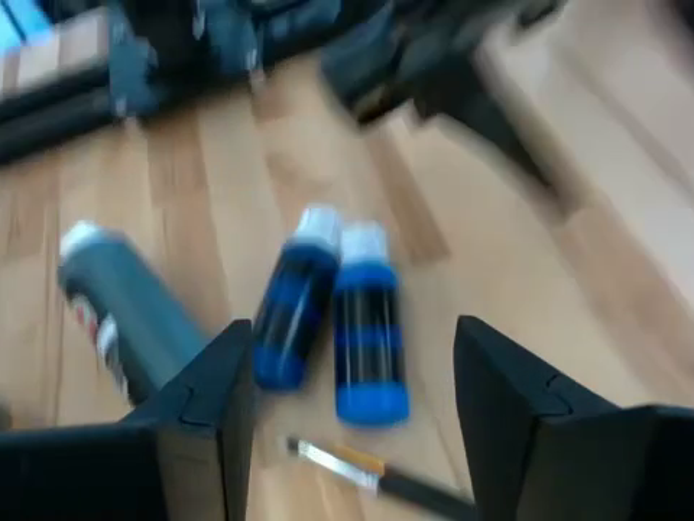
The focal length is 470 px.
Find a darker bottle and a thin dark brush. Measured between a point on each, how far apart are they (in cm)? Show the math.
Darker bottle: at (132, 326), depth ≈ 23.0 cm
Thin dark brush: at (417, 491), depth ≈ 20.7 cm
Offset across the image ≈ 15.2 cm
Depth offset = 23.0 − 20.7 = 2.3 cm
Straight-line distance = √(offset across the image² + depth offset²) = √(15.2² + 2.3²) = 15.4 cm
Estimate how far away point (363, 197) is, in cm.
29.7
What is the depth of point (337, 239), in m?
0.260
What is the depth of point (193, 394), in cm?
7.3
